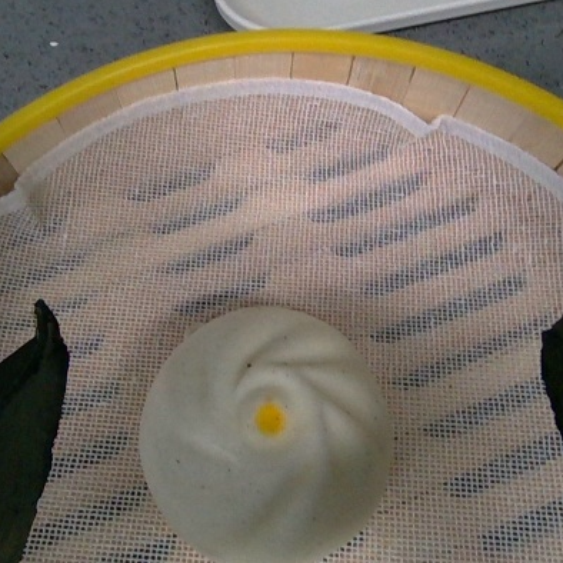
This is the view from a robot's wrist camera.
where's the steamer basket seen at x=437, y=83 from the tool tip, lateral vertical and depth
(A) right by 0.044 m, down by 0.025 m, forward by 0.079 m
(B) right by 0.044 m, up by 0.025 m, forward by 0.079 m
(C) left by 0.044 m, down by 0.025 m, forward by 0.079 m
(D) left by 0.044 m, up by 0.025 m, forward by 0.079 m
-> (B) right by 0.044 m, up by 0.025 m, forward by 0.079 m
